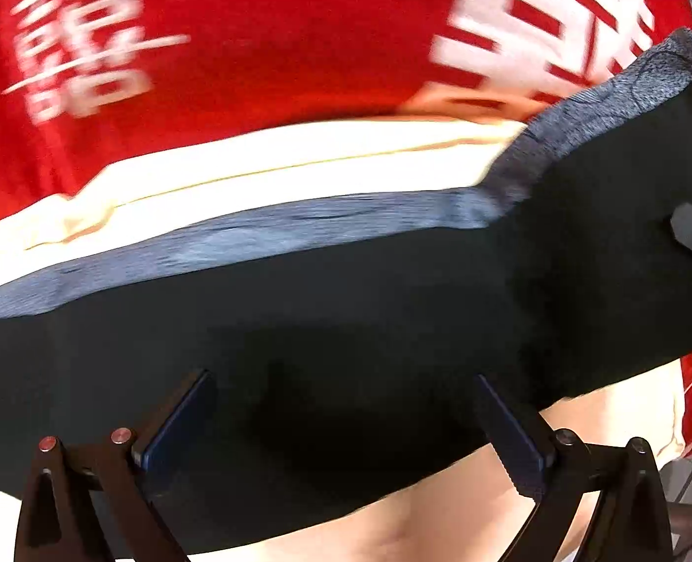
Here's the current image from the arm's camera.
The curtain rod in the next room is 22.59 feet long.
Distance of the red blanket near (250, 60) from the lens? Round it. 18 cm.
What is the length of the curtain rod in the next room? 22.59 feet
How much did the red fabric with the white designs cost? The photo can't tell us that.
The cream-coloured cloth near (289, 168) or the black pants near (339, 321): which one is farther away from the camera? The cream-coloured cloth.
Can you estimate how far the red blanket near (250, 60) is from the cream-coloured cloth near (289, 168)? Round it. 10 cm.
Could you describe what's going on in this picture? A black piece of fabric with a blue-grey patterned band along its edge lies across the view, over cream-coloured cloth. Behind it is bright red fabric with large white character-like designs. Two dark gripper fingers reach in from the bottom corners.
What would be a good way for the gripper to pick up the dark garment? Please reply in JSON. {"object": "black fabric with patterned band", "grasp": "pinch a fold of the fabric between both fingers", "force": "gentle but firm", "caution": "avoid catching the cream cloth underneath"}
